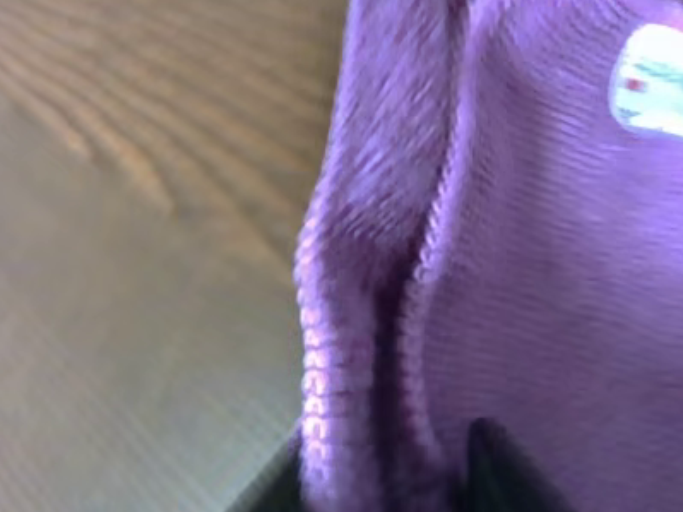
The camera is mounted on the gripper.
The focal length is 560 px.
depth of the spot at [481, 35]
[a] 5.7 inches [b] 2.3 inches [c] 3.6 inches
-> a
Give me the range from the camera to the spot at [26, 245].
[a] 10.3 inches [b] 5.2 inches
-> a
Is it the case that the spot at [130, 235] lies farther from the camera than the spot at [276, 261]?
[a] No [b] Yes
-> b
does the spot at [661, 38] sit further than 3.2 inches away from the lens
[a] No [b] Yes
-> b
